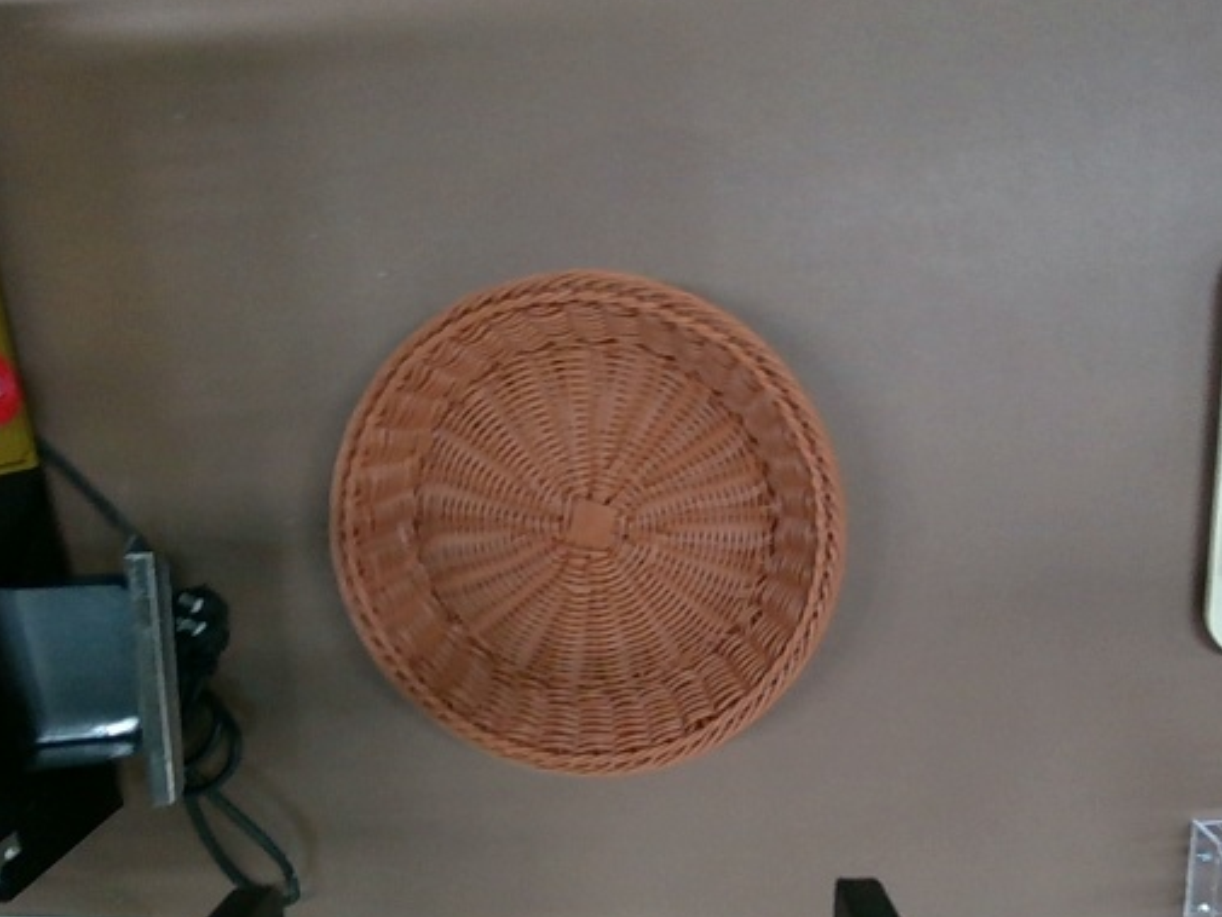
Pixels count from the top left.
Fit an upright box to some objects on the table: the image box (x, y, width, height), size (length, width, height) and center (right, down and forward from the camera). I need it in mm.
- brown wicker basket: [332, 271, 513, 503], [286, 285, 51], [-10, 42, 570] mm

